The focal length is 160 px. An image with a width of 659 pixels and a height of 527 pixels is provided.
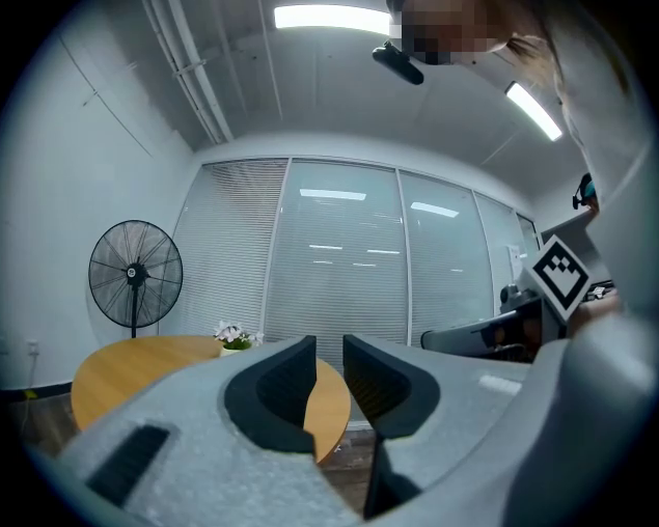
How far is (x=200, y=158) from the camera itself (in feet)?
4.387

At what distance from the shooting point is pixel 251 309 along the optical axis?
1058mm

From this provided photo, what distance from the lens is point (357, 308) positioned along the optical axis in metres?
1.116

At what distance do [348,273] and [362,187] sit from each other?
0.826m

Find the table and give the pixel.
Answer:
(122,370)

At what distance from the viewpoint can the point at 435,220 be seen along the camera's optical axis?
1336mm

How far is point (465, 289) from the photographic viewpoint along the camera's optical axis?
3.953ft

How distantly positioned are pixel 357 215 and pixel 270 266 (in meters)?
0.820

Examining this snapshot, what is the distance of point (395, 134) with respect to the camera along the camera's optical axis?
5.195 ft

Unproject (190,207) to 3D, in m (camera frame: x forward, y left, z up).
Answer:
(1.211, 1.393, 0.551)

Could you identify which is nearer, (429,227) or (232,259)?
(232,259)

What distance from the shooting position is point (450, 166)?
61.20 inches

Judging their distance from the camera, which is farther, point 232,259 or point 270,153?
point 270,153

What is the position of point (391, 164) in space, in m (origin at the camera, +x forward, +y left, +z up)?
(1.440, -0.666, 1.059)

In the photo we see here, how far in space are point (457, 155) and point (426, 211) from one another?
1.452 m

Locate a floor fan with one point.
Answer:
(135, 274)

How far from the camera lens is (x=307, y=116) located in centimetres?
155.1

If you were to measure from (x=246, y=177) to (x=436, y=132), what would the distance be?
9.012 ft

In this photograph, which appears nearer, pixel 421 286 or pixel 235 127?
pixel 421 286
